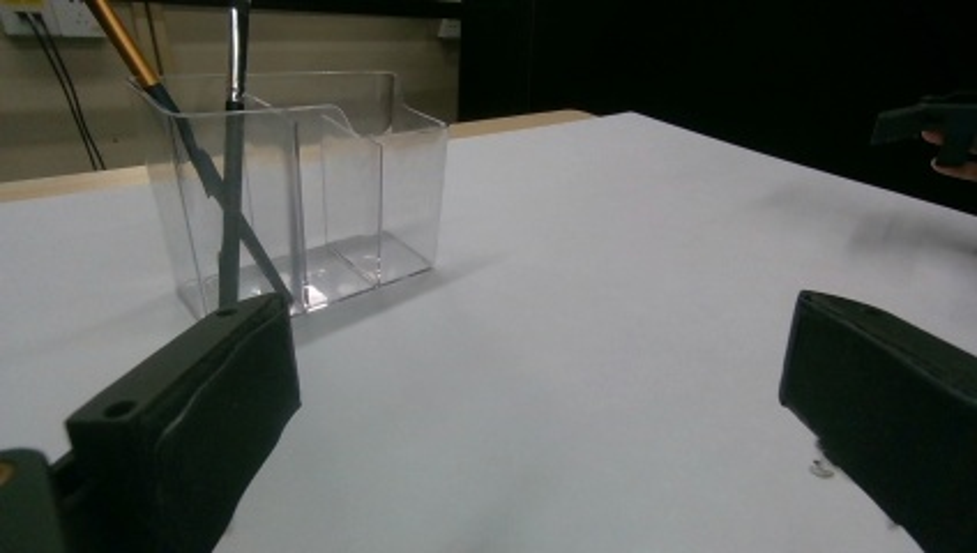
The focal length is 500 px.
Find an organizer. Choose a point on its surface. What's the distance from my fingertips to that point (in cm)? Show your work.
Where the fingertips would meet: pixel (531, 309), depth ~ 11.4 cm
Organizer: pixel (344, 150), depth ~ 22.0 cm
Forward = object depth - fingertip depth = 22.0 - 11.4 = 10.6 cm
Right of the fingertips ~ -7.3 cm
Down from the fingertips ~ -6.3 cm
Straight-line distance = sqrt(forward**2 + right**2 + down**2) = sqrt(10.6**2 + (-7.3)**2 + (-6.3)**2) = 14.3 cm
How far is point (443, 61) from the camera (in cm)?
189.5
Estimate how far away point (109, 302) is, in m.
0.238
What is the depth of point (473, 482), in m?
0.183
